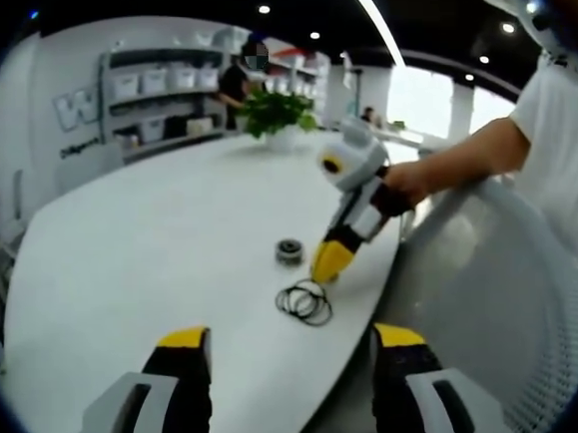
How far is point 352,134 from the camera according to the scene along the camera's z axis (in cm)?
22.7

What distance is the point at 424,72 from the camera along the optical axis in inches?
121.52

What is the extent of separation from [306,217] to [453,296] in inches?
11.72

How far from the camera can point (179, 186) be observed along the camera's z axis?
562 millimetres

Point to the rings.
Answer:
(303,302)

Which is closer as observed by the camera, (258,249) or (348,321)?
(348,321)

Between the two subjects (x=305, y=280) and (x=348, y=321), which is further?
(x=305, y=280)

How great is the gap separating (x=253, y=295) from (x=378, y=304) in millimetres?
171

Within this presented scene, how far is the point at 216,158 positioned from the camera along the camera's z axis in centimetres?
84.7

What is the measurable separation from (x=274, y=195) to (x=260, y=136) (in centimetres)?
50.7

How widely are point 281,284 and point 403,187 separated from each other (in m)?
0.201

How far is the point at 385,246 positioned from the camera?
0.337m

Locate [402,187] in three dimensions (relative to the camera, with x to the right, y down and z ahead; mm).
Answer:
(143, -39, 239)

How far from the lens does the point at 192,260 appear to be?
11.47 inches

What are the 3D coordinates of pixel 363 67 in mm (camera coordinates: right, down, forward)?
(1735, -3500, 3812)

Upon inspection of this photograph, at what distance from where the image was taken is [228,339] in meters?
0.187

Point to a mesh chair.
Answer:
[520, 283]

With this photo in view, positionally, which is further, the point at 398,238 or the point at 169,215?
the point at 169,215

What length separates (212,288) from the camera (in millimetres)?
247
